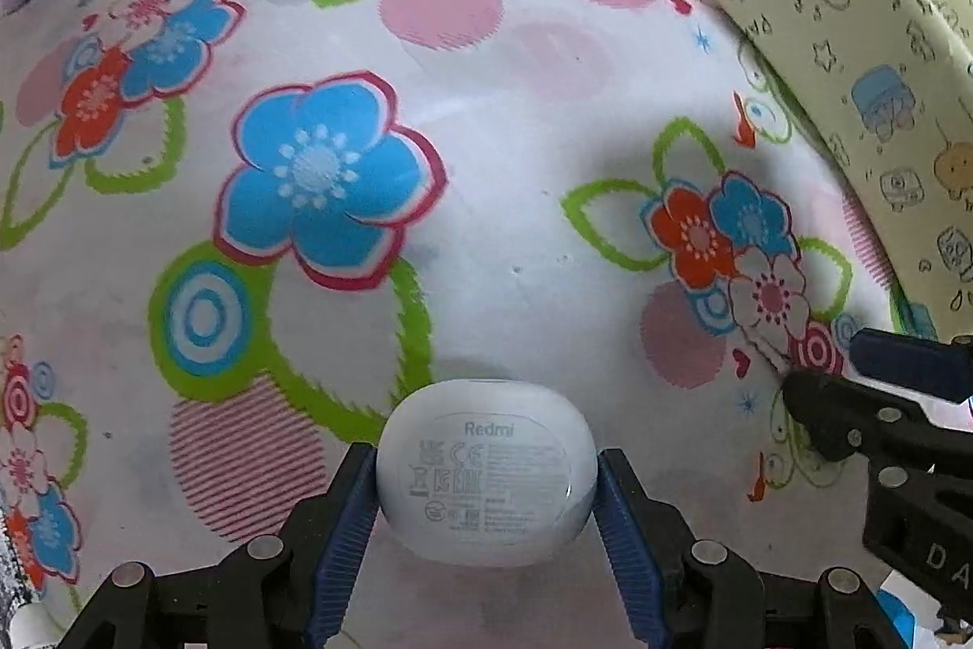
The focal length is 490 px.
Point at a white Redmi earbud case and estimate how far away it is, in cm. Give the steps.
Pixel: (484, 475)
Opposite edges: (375, 471), (597, 476)
Apparent size = √((597 − 375)² + (476 − 471)²) = 222 px
Real size ≈ 5.1 cm
Distance from the camera = focal length × real size / apparent size = 490 × 5.1 / 222 = 11.3 cm
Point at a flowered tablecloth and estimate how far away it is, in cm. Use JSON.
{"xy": [523, 111], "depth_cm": 17.2}
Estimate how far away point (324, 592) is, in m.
0.071
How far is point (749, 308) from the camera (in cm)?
16.3
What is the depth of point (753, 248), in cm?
16.8
